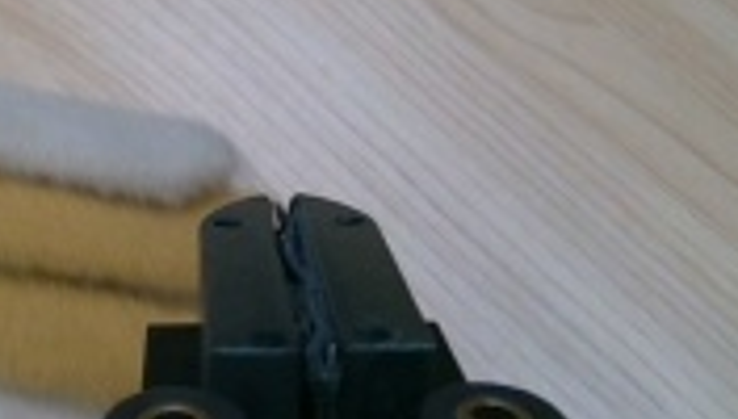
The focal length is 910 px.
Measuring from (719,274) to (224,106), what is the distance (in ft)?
0.321

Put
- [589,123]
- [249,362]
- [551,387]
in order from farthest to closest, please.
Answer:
[589,123]
[551,387]
[249,362]

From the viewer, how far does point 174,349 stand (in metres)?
0.085

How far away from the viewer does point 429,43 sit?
0.641 ft

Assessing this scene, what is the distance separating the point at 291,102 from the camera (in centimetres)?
18.5

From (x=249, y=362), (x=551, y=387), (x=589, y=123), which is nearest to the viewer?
(x=249, y=362)

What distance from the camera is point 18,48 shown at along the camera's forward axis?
18.2 centimetres

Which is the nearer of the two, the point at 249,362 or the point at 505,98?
the point at 249,362

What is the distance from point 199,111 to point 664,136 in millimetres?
92

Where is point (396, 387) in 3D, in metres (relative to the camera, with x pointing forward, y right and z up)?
(0.077, 0.002, -0.015)

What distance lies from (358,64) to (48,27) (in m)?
0.066

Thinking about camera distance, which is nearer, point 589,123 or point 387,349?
point 387,349

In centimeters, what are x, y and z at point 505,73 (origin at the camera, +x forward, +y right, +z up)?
(19.5, 2.7, 2.8)

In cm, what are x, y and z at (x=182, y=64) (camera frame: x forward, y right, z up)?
(18.5, -3.9, 3.0)

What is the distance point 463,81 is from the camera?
0.192 m

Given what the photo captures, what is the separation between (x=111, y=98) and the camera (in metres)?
0.179

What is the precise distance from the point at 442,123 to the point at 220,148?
0.147 ft

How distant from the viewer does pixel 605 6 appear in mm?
206

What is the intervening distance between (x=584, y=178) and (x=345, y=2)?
6.1 centimetres

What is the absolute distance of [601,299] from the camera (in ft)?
0.575

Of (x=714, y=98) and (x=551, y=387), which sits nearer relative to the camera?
(x=551, y=387)

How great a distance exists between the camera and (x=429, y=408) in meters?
0.073
